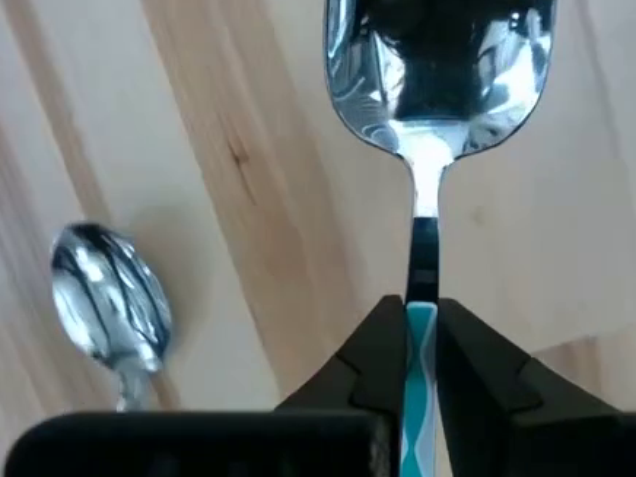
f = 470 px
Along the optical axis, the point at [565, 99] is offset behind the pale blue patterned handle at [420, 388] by 5.0 cm.
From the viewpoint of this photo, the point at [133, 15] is 15.5 cm away.
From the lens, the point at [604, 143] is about 14.2 cm away.
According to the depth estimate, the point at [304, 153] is 15.6 cm from the camera.
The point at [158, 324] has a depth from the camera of 16.5 cm.
